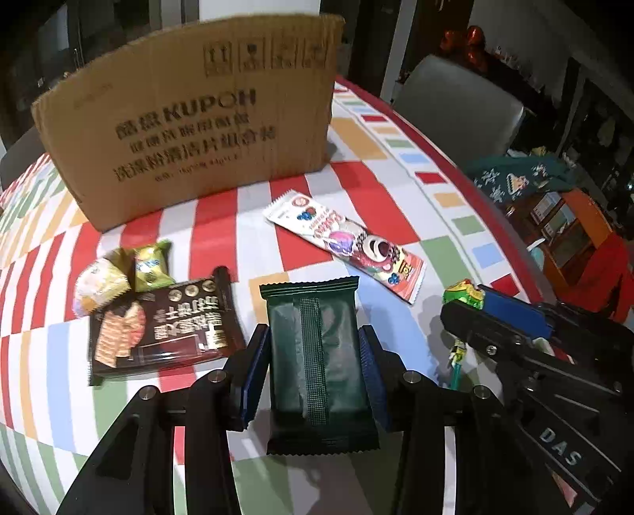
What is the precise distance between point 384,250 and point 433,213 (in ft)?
0.29

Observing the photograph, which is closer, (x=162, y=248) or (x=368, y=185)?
(x=162, y=248)

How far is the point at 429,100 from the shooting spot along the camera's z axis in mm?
522

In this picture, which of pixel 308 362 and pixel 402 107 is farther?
pixel 402 107

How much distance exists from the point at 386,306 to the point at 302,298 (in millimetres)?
65

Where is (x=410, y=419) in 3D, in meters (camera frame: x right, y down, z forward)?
(0.031, 0.048, 0.062)

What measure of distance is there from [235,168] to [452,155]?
608 millimetres

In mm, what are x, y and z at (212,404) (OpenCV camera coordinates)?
(-31, 42, 62)

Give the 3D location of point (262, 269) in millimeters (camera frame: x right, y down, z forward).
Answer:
(-35, 0, 165)

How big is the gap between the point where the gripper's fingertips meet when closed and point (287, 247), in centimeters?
7.1

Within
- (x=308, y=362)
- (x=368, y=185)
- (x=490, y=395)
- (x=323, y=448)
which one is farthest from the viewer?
(x=368, y=185)

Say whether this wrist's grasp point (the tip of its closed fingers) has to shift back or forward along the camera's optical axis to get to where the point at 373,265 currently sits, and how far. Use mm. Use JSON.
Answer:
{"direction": "forward", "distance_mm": 31}

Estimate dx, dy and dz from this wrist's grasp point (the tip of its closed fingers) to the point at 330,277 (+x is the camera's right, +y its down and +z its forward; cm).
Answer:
(1.2, -3.0, 3.6)

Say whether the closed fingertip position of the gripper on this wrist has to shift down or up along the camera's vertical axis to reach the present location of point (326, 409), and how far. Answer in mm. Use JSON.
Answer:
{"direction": "down", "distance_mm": 28}

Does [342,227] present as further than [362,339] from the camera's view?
Yes

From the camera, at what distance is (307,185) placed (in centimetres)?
21.3

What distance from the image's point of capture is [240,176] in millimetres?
193

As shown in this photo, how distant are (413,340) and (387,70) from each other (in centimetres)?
280.3

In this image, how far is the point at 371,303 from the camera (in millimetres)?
159

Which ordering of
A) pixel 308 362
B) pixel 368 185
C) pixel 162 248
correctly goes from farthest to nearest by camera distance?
pixel 368 185, pixel 162 248, pixel 308 362

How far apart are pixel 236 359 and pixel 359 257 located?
106 mm

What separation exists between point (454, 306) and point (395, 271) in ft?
0.19

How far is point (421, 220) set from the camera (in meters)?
0.20

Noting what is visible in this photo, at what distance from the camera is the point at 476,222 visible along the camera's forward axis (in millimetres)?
215

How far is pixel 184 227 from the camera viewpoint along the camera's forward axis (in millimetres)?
178

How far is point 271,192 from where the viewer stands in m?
0.20

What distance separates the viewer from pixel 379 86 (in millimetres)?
2087
